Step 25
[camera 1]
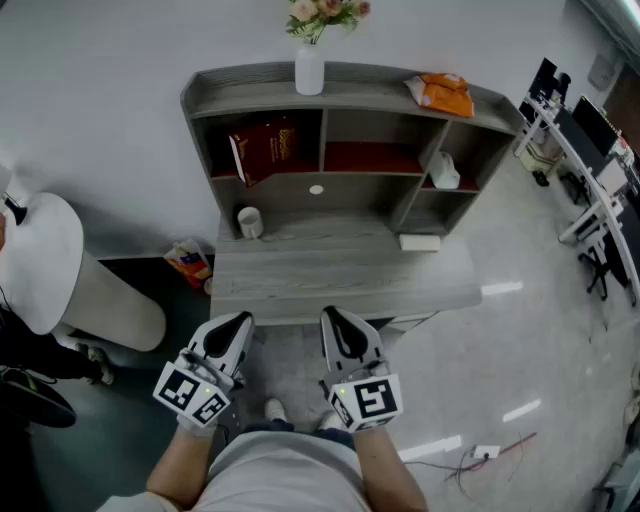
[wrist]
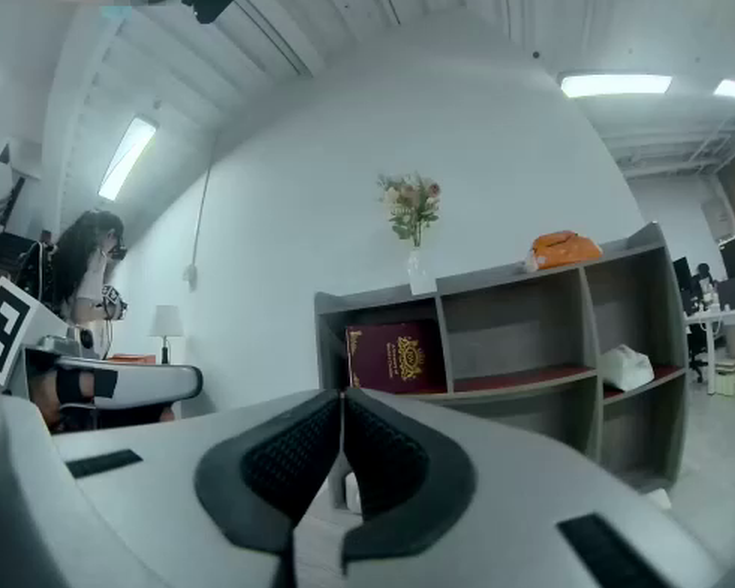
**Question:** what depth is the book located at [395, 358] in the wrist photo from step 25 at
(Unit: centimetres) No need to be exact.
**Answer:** 51

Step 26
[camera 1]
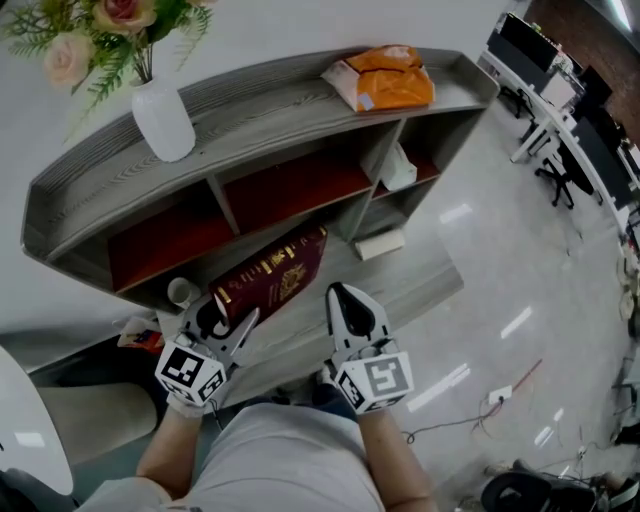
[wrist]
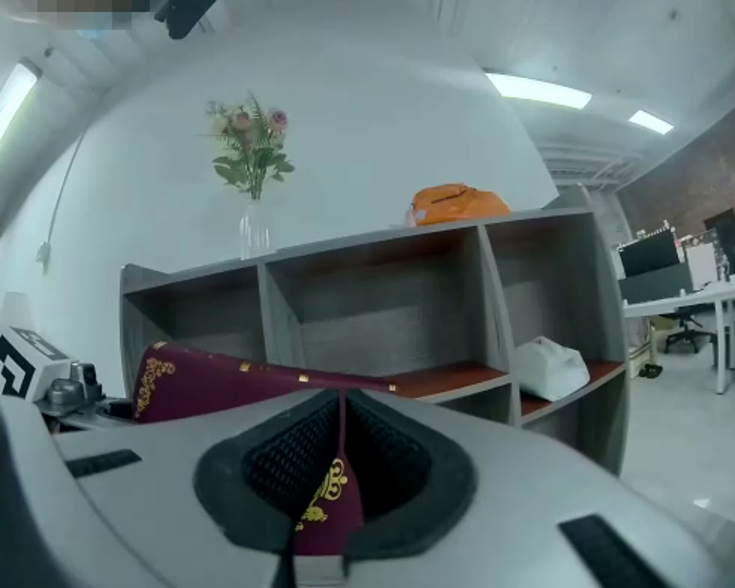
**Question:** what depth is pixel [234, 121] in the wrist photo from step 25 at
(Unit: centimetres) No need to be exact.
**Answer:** 139

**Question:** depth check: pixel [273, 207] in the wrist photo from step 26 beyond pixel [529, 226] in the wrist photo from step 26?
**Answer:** Yes.

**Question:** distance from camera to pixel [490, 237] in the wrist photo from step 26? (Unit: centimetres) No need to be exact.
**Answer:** 34

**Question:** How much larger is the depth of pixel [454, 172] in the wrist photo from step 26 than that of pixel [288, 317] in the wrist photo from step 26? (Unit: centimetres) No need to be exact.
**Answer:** 9

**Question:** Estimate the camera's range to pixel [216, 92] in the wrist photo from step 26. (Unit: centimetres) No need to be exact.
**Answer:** 52

